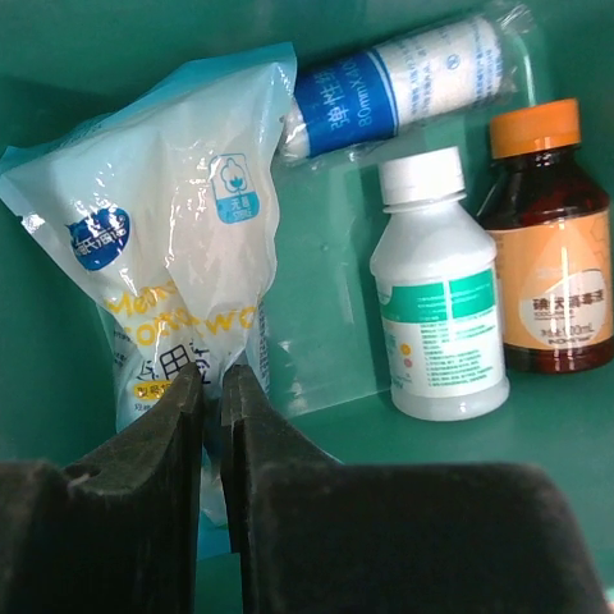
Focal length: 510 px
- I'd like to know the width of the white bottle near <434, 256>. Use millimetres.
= 40
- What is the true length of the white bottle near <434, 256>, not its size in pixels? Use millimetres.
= 97
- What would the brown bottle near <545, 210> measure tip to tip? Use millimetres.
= 97
